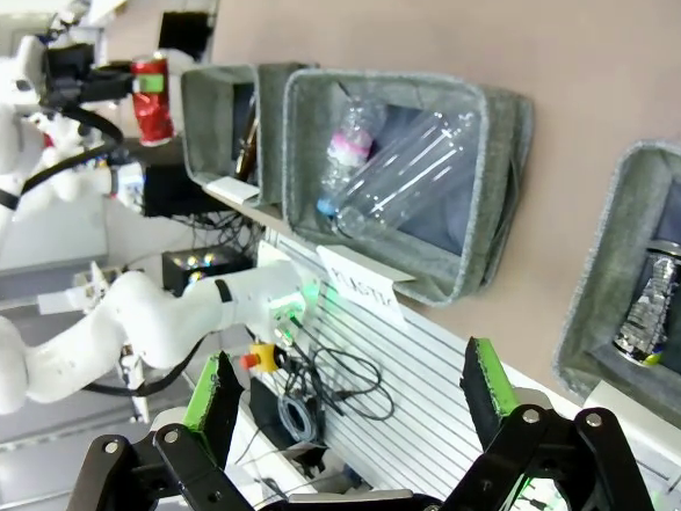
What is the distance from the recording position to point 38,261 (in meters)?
4.363

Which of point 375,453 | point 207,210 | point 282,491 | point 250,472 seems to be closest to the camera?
point 375,453

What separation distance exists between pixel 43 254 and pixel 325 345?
506.1 centimetres

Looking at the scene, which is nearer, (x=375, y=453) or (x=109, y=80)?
(x=109, y=80)

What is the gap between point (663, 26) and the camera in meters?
0.265

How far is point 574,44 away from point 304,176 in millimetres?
383

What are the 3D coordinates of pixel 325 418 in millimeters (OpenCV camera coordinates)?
(-35, 390, 963)

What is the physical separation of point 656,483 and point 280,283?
0.810m

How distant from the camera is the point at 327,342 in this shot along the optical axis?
3.001ft

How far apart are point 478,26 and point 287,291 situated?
0.666m

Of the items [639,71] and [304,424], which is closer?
[639,71]

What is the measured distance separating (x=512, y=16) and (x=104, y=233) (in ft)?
18.326

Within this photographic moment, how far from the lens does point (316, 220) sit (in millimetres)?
604

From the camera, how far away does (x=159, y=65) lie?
50.3 cm

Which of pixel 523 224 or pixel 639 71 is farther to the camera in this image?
pixel 523 224

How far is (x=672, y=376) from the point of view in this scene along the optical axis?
301 mm

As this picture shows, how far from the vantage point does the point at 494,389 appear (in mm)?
109

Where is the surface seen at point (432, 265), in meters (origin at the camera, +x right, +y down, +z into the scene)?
(0.110, 0.012, 0.500)

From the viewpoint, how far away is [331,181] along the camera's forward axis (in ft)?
1.844

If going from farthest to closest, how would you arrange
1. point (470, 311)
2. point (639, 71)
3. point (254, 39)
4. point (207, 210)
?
point (207, 210) > point (254, 39) > point (470, 311) > point (639, 71)

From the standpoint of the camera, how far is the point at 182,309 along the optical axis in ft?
2.368

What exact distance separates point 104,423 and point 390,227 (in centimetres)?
364.6

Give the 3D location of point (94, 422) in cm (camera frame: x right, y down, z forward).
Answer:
(-214.4, 145.9, 307.1)
